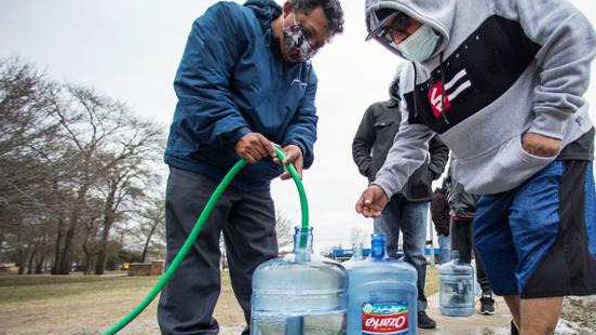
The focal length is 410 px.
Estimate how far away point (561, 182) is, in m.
1.05
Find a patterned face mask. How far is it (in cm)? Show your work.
Position in the image: (297, 43)
Endpoints: (293, 12), (305, 59)
Span in the image = sqrt((305 - 293)^2 + (59 - 12)^2) = 49 px
True span: about 16.3 cm
Distance from the camera = focal length * true span / span in the image = 410 * 16.3 / 49 = 136.4 cm
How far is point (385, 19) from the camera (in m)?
1.18
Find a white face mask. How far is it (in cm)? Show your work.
Position in the image: (419, 44)
Endpoints: (403, 56), (435, 32)
Span in the image = sqrt((435 - 403)^2 + (56 - 32)^2) = 40 px
True span: about 11.6 cm
Distance from the camera = focal length * true span / span in the image = 410 * 11.6 / 40 = 118.9 cm
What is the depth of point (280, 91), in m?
1.38
